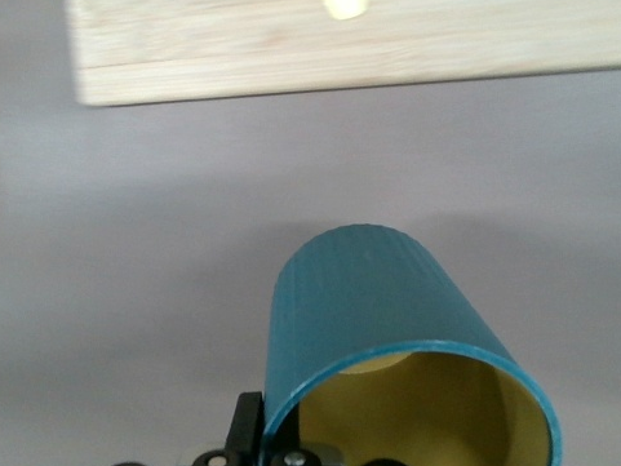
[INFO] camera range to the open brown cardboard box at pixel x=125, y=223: Open brown cardboard box not visible.
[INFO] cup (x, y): x=382, y=314
